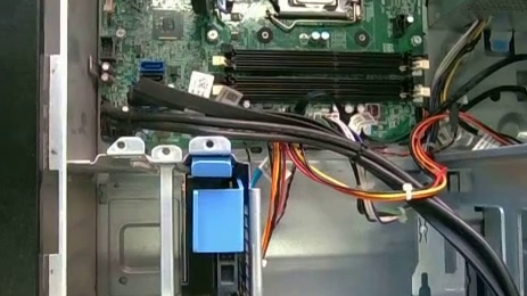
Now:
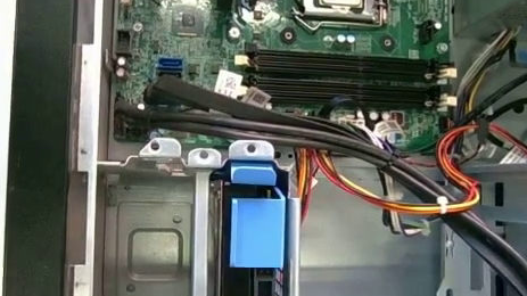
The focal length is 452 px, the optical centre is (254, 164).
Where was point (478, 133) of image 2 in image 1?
[451, 122]
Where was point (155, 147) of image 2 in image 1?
[121, 145]
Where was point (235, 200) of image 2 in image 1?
[196, 192]
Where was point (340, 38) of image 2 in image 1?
[315, 35]
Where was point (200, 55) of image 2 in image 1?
[181, 57]
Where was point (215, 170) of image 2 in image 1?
[177, 164]
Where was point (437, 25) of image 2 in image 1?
[409, 19]
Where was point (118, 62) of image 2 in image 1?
[103, 67]
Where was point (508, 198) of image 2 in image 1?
[477, 184]
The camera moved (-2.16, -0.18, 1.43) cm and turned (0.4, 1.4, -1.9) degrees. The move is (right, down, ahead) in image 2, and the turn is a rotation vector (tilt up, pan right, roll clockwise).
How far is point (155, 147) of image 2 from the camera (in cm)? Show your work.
Match in image 1: (121, 145)
Lens distortion: small
Corrected for the turn = (121, 145) rotated by (-0.4, -1.4, 1.9) degrees = (110, 143)
Disparity in x = 110 - 155 = -45 px
Pixels from centre = 110 - 254 = -144 px
Depth = (focal length * move right - pixels from centre * move ahead) / disparity = (452 * (-2.16) - (-144) * 1.43) / (-45) = (-976.32 - (-205.92)) / (-45) = -770.4 / (-45) = 17.1 cm
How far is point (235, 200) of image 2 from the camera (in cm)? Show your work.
Match in image 1: (196, 192)
Lens distortion: small
Corrected for the turn = (196, 192) rotated by (-0.4, -1.4, 1.9) degrees = (184, 193)
Disparity in x = 184 - 235 = -51 px
Pixels from centre = 184 - 254 = -70 px
Depth = (focal length * move right - pixels from centre * move ahead) / disparity = (452 * (-2.16) - (-70) * 1.43) / (-51) = (-976.32 - (-100.1)) / (-51) = -876.22 / (-51) = 17.2 cm
